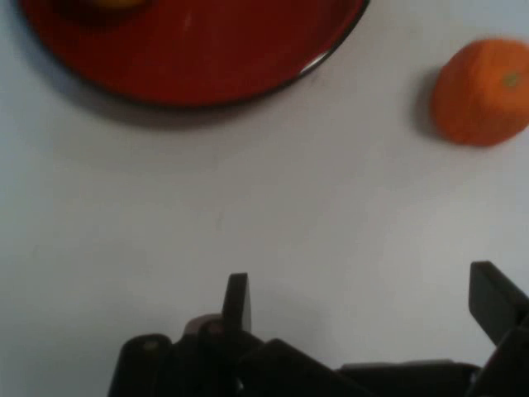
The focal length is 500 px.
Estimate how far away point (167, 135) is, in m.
0.322
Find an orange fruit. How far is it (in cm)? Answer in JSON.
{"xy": [482, 92], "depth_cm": 28.7}
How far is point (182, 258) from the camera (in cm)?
31.0
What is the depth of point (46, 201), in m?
0.313
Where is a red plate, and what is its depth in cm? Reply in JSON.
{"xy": [207, 49], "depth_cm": 32.4}
